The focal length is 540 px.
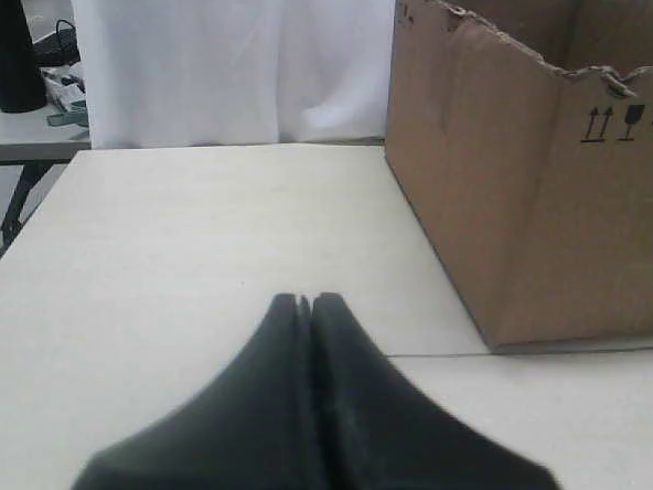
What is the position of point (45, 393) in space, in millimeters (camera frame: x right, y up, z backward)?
(-186, -98, -367)

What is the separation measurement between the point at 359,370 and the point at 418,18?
418mm

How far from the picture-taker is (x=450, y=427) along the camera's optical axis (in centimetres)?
7.1

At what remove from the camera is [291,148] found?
26.67 inches

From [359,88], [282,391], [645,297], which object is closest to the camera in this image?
[282,391]

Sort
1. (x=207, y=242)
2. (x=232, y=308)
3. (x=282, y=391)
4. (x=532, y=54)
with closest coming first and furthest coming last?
(x=282, y=391)
(x=532, y=54)
(x=232, y=308)
(x=207, y=242)

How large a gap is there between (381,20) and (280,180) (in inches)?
8.54

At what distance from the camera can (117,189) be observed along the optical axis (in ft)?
1.944

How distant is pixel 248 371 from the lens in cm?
8.3

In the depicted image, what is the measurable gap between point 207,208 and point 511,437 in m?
0.357

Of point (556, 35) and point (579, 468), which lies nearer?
point (579, 468)

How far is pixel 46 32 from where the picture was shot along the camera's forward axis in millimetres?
1113

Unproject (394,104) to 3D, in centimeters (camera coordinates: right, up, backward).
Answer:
(7.1, 14.7, -56.1)

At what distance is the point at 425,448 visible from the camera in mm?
64

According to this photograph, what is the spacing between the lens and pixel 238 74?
0.637 meters

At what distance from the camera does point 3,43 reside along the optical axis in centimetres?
83.0

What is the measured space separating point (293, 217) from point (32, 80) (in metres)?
0.630

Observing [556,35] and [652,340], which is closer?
[652,340]

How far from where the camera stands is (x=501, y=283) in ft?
1.133

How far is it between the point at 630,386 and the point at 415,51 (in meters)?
0.298

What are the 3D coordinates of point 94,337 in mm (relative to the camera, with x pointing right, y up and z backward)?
(-172, -68, -406)

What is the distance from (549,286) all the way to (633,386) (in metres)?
0.082

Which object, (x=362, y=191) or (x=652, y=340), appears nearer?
(x=652, y=340)
